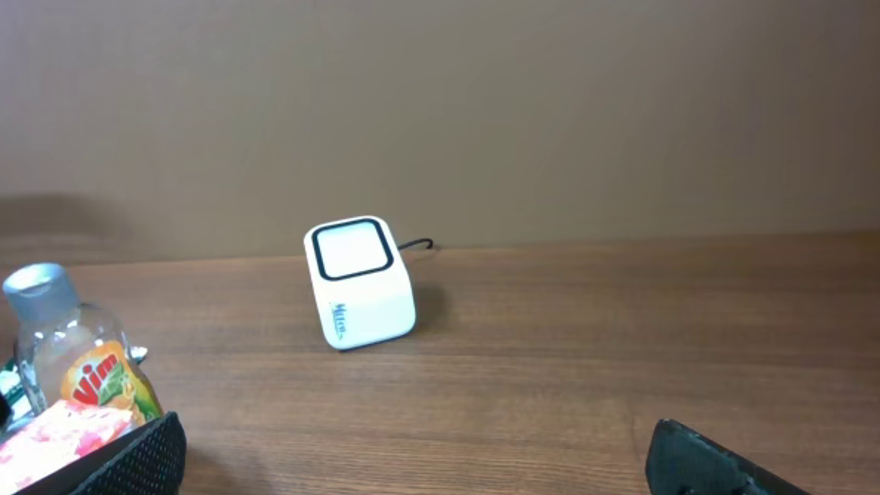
Query: If this photo were printed on thin paper and viewed through the back against a light, would the white scanner appear to the right or left of the bottle @ (76,365)?
Result: Left
Query: Which of the two gets the larger horizontal pixel coordinate, the bottle @ (76,365) or the white scanner?
Result: The white scanner
Query: With one ping from a sonar on the camera, would it pick up the echo off the bottle @ (76,365) before the one off the white scanner?
Result: Yes
Query: Reading the photo row by row from the bottom, which of the white scanner or the bottle @ (76,365) would you reach first?
Result: The bottle
